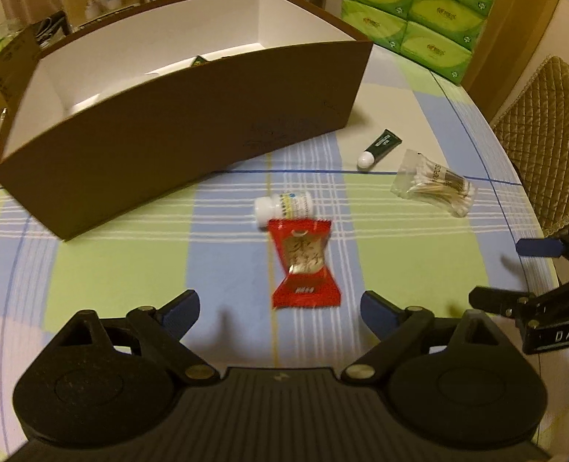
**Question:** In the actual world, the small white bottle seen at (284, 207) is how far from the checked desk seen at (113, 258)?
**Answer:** 15.8 cm

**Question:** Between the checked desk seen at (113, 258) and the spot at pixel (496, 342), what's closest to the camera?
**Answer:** The spot at pixel (496, 342)

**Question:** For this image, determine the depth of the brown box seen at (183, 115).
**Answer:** 17.8 cm

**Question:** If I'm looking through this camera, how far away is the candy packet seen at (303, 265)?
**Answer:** 19.3 cm

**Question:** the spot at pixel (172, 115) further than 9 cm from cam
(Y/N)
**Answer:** Y

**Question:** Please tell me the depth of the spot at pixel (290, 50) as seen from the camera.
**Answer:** 17.2 cm

